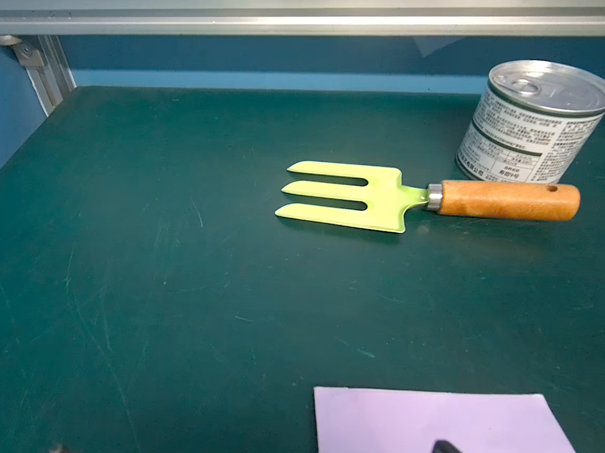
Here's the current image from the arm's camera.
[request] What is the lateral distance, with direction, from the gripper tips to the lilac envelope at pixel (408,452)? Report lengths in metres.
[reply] Right: 0.071 m.
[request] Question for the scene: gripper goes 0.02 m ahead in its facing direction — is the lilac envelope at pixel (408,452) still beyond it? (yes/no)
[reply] Yes.
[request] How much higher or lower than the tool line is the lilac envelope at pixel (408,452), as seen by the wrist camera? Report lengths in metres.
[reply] Down: 0.064 m.
